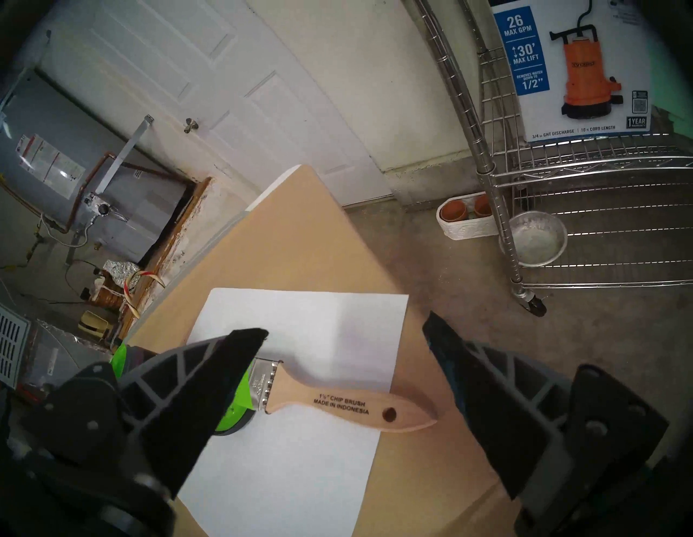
1. Which has the larger distance to the camera, point (518, 223) or point (325, 429)?
point (518, 223)
2. What's the depth of the brush near (348, 403) in this frame in inches? Leave out the unit.
6
3. How far is point (282, 169) from me, looking through this camera in inches? Leave out the unit.
56
4. Let me check the distance from point (518, 223) to point (283, 369). (in inches) Leave out the unit.
31
5. How far away does point (344, 415) sit from the point where this was shot in inches? Leave out the unit.
6
